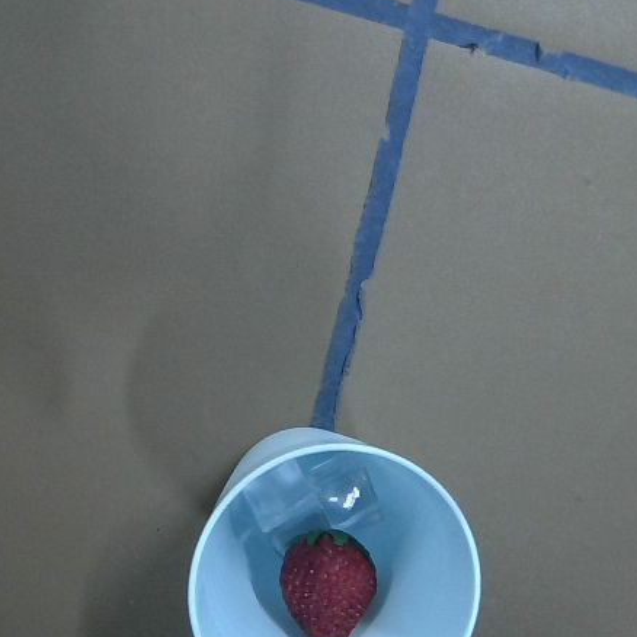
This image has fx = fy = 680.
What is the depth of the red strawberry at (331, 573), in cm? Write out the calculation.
Physical span: about 3.4 cm
Endpoints: (297, 622), (355, 540)
Span in the image = sqrt((355 - 297)^2 + (622 - 540)^2) = 100 px
Distance from the camera = focal length * physical span / span in the image = 680 * 3.4 / 100 = 23.1 cm
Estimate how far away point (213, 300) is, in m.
0.254
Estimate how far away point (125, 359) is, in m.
0.251
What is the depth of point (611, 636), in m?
0.274
